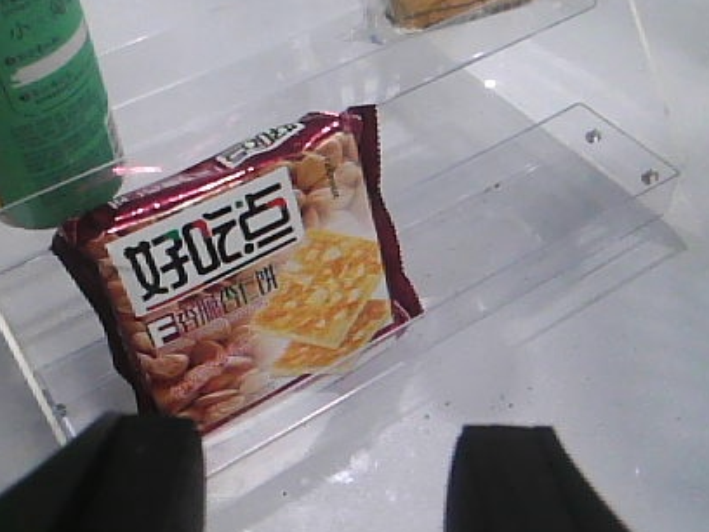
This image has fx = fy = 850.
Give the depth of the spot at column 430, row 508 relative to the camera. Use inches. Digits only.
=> 15.1
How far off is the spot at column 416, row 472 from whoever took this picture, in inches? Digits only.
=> 15.5
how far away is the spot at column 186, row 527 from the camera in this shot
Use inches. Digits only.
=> 4.0
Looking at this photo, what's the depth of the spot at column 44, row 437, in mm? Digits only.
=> 413
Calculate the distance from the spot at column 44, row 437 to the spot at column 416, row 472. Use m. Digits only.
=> 0.182
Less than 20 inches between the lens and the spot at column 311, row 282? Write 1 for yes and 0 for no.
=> 1
